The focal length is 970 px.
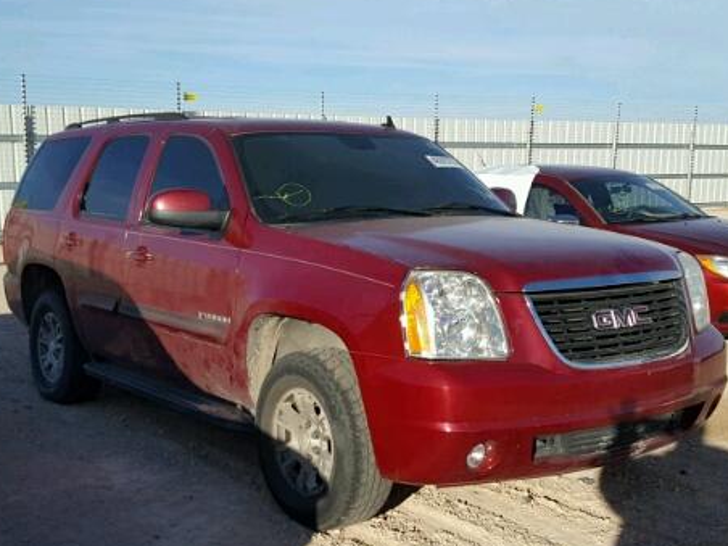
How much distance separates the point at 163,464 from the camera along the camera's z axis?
5123 millimetres

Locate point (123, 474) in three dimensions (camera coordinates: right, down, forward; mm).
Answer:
(-1240, 1037, 4962)

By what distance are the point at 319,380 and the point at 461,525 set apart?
3.17 feet

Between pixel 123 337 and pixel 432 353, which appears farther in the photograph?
pixel 123 337

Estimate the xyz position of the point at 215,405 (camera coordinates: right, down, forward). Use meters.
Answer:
(-0.74, 0.66, 4.80)

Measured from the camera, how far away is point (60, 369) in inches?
248

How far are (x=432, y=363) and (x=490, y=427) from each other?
322 millimetres

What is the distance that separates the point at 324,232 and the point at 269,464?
1.08 meters

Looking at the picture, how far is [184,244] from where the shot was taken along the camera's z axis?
16.2 feet

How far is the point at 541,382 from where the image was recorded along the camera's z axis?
12.0 feet

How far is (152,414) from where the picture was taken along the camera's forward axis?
6.13 metres

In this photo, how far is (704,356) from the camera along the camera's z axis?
168 inches

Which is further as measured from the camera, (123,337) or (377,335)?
(123,337)

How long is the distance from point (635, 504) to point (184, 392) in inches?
91.7

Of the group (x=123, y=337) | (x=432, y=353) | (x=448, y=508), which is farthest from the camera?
(x=123, y=337)

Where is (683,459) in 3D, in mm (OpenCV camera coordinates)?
(1700, 993, 5128)

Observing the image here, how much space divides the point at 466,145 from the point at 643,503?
1705 cm

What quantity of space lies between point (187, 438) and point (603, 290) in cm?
274

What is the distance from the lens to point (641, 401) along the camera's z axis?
3.93 m

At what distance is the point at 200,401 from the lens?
16.0 ft

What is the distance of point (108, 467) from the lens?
5060mm

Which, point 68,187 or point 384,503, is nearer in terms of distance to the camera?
point 384,503

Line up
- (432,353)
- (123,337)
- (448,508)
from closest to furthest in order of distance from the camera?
(432,353) < (448,508) < (123,337)
